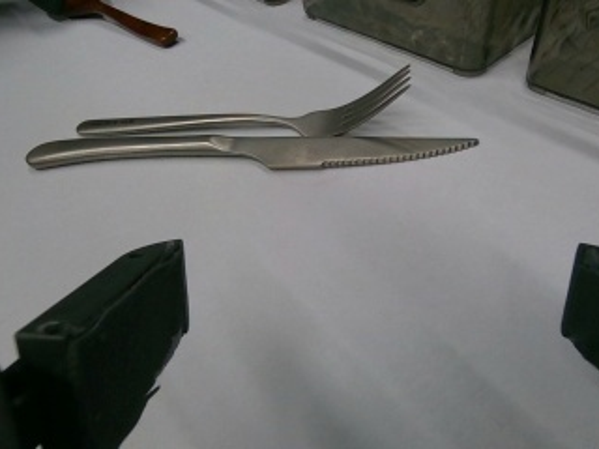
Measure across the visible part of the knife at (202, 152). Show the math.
Actual span ≈ 22.0 cm
Opposite edges: (30, 152), (453, 152)
Span in pixels = 453 - 30 = 423 px
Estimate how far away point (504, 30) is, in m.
0.210
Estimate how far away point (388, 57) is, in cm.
24.2
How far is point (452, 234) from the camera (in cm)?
15.5
